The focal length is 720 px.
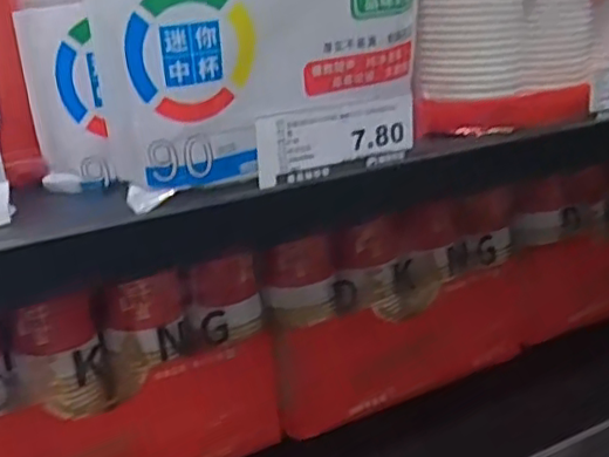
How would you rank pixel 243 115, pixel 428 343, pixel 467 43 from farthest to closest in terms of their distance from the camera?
pixel 428 343, pixel 467 43, pixel 243 115

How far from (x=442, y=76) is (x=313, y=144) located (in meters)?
0.126

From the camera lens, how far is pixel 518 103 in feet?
1.576

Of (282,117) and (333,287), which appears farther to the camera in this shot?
(333,287)

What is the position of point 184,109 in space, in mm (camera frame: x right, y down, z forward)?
(-59, -58, 352)

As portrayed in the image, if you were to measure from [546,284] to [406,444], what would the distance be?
0.356 metres

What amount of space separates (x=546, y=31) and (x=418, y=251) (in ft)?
0.815

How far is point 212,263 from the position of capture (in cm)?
58.5

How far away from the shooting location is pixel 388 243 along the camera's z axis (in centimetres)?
65.7

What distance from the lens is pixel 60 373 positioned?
1.720 ft

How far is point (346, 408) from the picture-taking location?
66.4 cm

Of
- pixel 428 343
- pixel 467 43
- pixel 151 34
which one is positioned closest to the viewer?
pixel 151 34

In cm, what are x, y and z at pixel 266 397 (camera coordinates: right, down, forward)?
(-3.3, 14.8, 63.1)

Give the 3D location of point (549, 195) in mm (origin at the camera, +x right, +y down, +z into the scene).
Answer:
(254, -35, 753)

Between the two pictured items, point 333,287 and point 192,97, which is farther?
point 333,287

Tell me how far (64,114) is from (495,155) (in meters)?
0.439

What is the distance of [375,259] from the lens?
25.84 inches

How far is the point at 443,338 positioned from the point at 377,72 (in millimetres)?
371

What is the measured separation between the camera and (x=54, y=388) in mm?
536

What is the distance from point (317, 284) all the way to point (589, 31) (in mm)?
290

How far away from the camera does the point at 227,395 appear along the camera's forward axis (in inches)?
24.28

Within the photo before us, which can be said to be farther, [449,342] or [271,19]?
[449,342]

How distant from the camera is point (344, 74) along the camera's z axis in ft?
1.288
